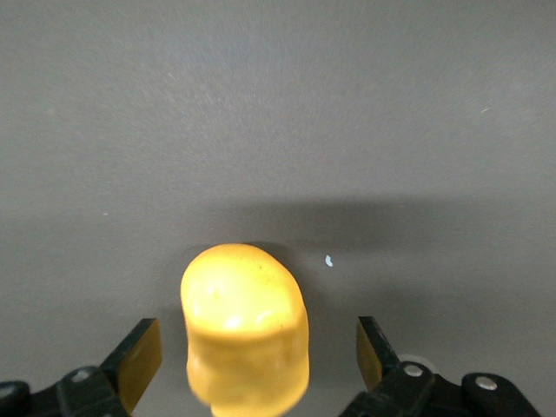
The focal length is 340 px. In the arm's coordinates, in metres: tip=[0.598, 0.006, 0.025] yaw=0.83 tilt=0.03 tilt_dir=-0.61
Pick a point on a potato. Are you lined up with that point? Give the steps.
Potato: at (246, 326)
Spot straight below the gripper: (259, 339)
Offset right in the picture: about -0.004 m
Offset up in the picture: about 0.015 m
Picture right, in the arm's axes = (cos(yaw), sin(yaw)) = (cos(0.83), sin(0.83)) = (0.675, 0.738)
Picture up, in the arm's axes = (-sin(yaw), cos(yaw)) = (-0.738, 0.675)
Move = offset right * picture right + offset up * picture up = -0.004 * (0.675, 0.738) + 0.015 * (-0.738, 0.675) = (-0.014, 0.007) m
Target = tip + move = (0.598, 0.006) + (-0.014, 0.007) = (0.584, 0.013) m
Length of the move = sqrt((-0.014)^2 + 0.007^2) = 0.016 m
Lined up (within 0.02 m)? 0.016 < 0.02, so yes
